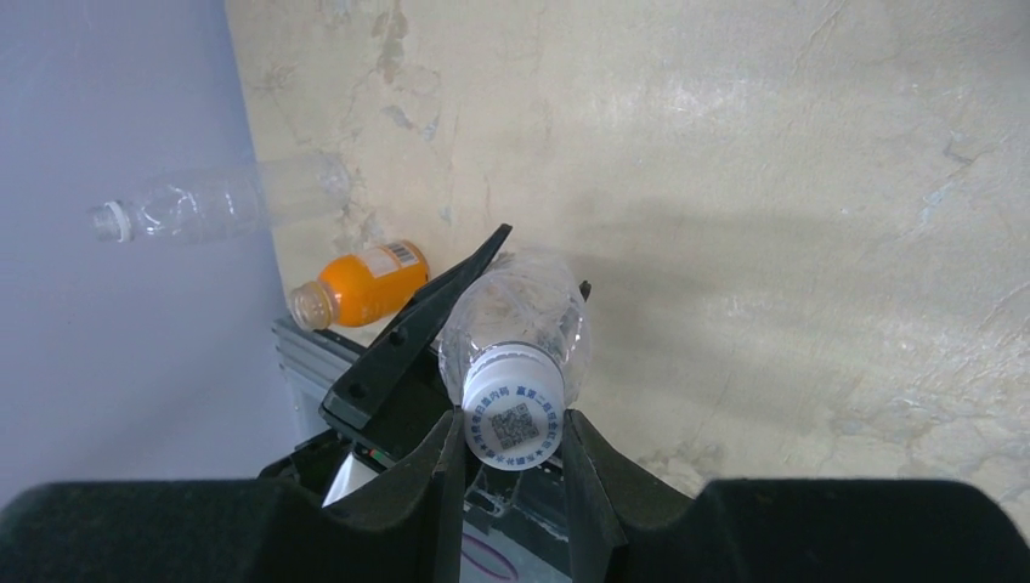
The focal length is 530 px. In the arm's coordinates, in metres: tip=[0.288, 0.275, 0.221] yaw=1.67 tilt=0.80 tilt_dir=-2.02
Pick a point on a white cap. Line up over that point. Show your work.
White cap: pixel (515, 420)
Spot straight below the gripper: (516, 427)
Offset right in the image ≈ -0.001 m
Offset up in the image ≈ 0.002 m
Image right, in the arm's axes = (cos(yaw), sin(yaw)) = (cos(1.67), sin(1.67)) = (-0.099, 0.995)
Image up, in the arm's axes = (-sin(yaw), cos(yaw)) = (-0.995, -0.099)
Move = offset right × image right + offset up × image up = -0.001 × (-0.099, 0.995) + 0.002 × (-0.995, -0.099) = (-0.002, -0.001) m
New position = tip + move = (0.288, 0.275) + (-0.002, -0.001) = (0.286, 0.274) m
Distance to move = √((-0.002)² + (-0.001)²) = 0.002 m
Lined up already (within 0.02 m)? 0.002 < 0.02, so yes
